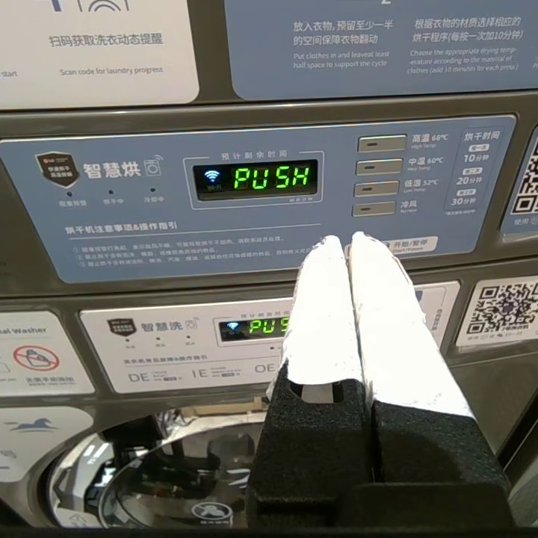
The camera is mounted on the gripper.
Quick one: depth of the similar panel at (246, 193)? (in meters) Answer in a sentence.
Relative to the camera, the similar panel at (246, 193) sits at a depth of 0.286 meters.
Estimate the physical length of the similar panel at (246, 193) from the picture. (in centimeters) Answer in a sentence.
Tip to tip, the similar panel at (246, 193) measures about 27.9 centimeters.
